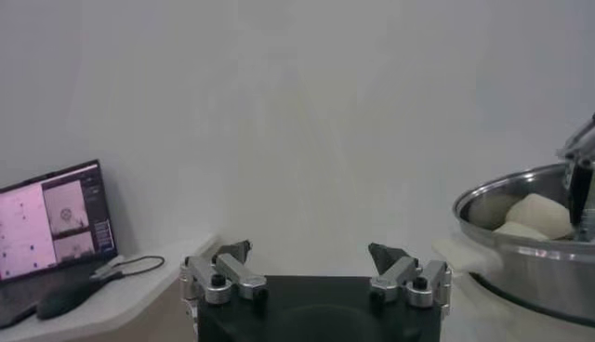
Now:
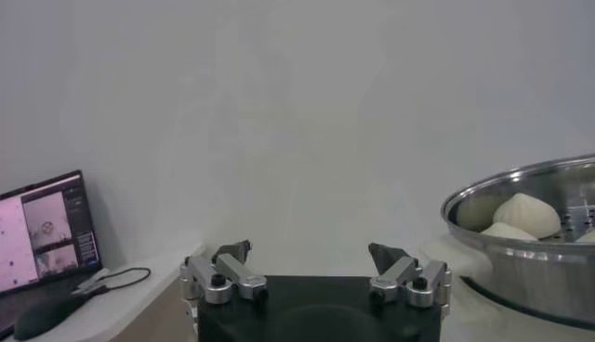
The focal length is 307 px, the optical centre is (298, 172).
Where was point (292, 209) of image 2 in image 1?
[303, 204]
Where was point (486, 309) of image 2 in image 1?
[495, 307]
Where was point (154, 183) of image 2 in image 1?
[169, 174]
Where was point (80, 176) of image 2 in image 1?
[97, 165]
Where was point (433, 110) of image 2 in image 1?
[447, 108]
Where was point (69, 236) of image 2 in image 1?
[86, 223]
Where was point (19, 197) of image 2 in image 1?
[39, 184]
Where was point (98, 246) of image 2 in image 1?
[113, 234]
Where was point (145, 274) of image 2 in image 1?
[159, 262]
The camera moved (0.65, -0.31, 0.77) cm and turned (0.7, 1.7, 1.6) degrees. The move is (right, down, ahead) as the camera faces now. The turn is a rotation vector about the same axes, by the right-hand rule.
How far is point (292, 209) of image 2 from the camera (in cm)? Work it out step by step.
Same point in image 1: (303, 204)
Lens distortion: small
With the camera's turn undone = (303, 204) rotated by (-0.7, -1.7, -1.6) degrees = (295, 208)
Shift in x = 295 - 292 = 3 px, too small to triangulate
Estimated depth ≈ 72.3 cm
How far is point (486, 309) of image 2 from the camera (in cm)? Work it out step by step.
Same point in image 1: (495, 307)
Lens distortion: small
With the camera's turn undone = (495, 307) rotated by (-0.7, -1.7, -1.6) degrees = (487, 304)
Shift in y = 304 - 309 = -5 px, too small to triangulate
Estimated depth ≈ 32.5 cm
